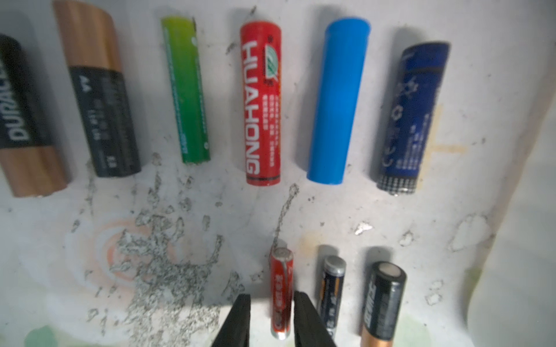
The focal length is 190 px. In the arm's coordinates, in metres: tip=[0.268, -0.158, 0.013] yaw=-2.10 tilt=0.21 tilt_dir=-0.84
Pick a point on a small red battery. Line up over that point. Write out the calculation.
Small red battery: pixel (281, 300)
Spot straight below the gripper: (272, 293)
Error right in the image ≈ 0.003 m
Error up in the image ≈ 0.002 m
Image right, in the arm's axes = (cos(yaw), sin(yaw)) = (cos(-2.10), sin(-2.10)) = (-0.505, -0.863)
Image up, in the arm's axes = (-sin(yaw), cos(yaw)) = (0.863, -0.505)
Move = error right · image right + error up · image up = 0.003 · (-0.505, -0.863) + 0.002 · (0.863, -0.505) = (0.000, -0.004) m
New position = tip + move = (0.268, -0.158) + (0.000, -0.004) = (0.268, -0.162) m
Length of the move = √(0.000² + (-0.004)²) = 0.004 m
Lined up before the move (within 0.02 m)? 0.004 < 0.02, so yes
